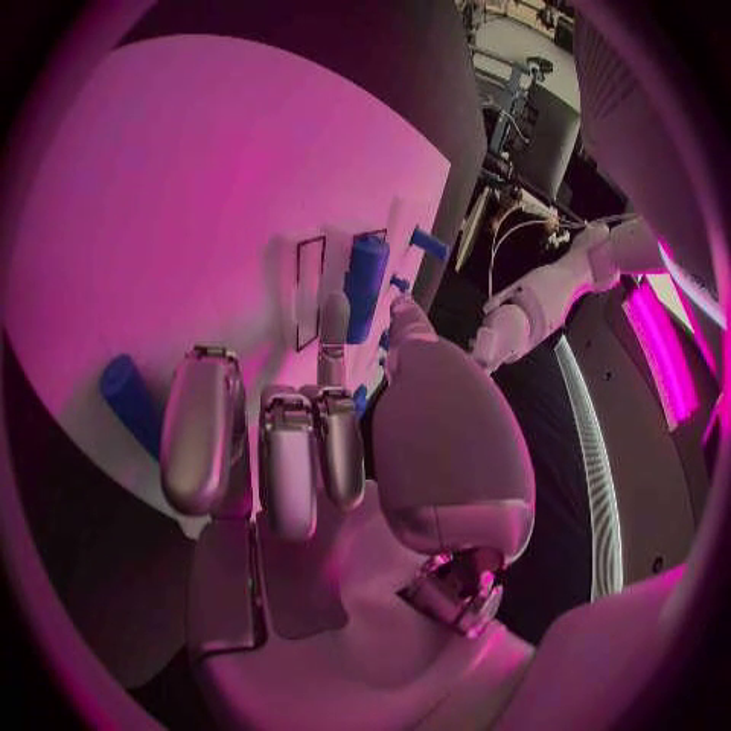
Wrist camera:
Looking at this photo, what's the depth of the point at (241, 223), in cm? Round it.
Around 7cm.
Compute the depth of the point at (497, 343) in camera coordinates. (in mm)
306mm or so.
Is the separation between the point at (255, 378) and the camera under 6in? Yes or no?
yes
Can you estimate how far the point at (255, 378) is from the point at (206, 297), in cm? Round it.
Around 5cm, point to point.
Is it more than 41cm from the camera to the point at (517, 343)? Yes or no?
no
